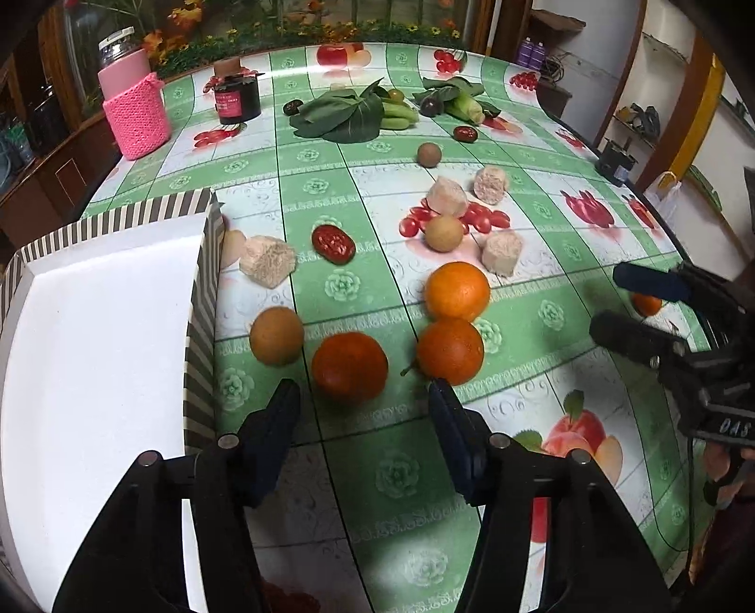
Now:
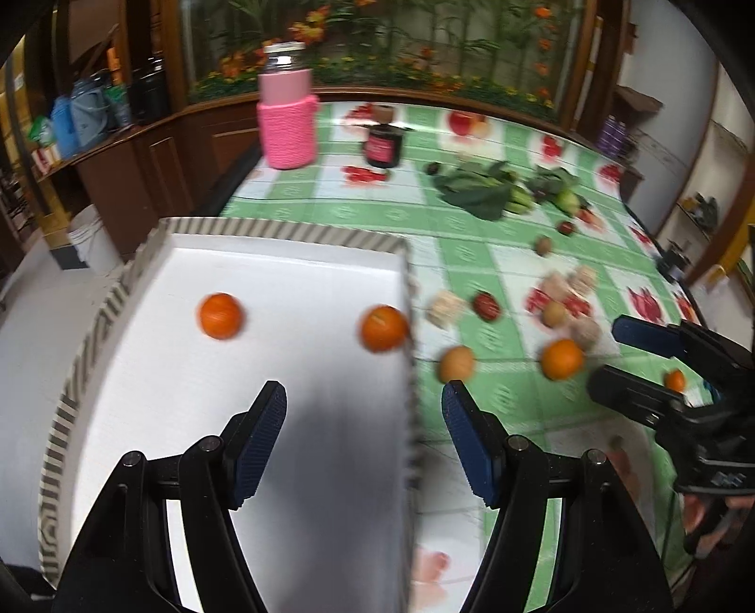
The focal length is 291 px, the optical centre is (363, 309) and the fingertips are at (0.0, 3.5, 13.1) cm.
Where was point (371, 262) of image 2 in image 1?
[181, 230]
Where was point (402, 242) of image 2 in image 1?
[213, 195]
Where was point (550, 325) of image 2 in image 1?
[440, 248]
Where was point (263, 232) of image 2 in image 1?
[84, 234]
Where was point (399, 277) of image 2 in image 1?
[204, 239]
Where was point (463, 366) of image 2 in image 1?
[268, 337]
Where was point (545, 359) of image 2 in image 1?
[430, 297]
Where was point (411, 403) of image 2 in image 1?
[187, 405]
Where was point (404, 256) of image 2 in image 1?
[214, 212]
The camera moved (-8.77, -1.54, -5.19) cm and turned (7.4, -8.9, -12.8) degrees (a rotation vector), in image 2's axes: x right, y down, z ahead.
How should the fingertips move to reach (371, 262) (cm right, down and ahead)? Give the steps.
Same point in image 1: (181, 230)
Lens distortion: too large to triangulate
Estimated depth ≈ 24.4 cm
Right of the camera = (x - centre x) · depth / focal length = (371 - 363) · 24.4 / 291 = 0.7 cm
Down from the camera = (y - centre y) · depth / focal length = (262 - 309) · 24.4 / 291 = -3.9 cm
From the fingertips = (right, down, depth) - fingertips = (0.7, -3.9, 24.4) - (0.0, 3.5, 13.1) = (0.7, -7.4, 11.3) cm
Between the fingers? no
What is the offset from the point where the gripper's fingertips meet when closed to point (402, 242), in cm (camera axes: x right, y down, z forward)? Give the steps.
Same point in image 1: (213, 195)
Lens distortion: too large to triangulate
Estimated depth ≈ 22.8 cm
Right of the camera ≈ 3.1 cm
Down from the camera ≈ -5.4 cm
From the fingertips = (right, down, depth) - fingertips = (3.1, -5.4, 22.8) - (0.0, 3.5, 13.1) = (3.1, -8.9, 9.7) cm
Between the fingers? no
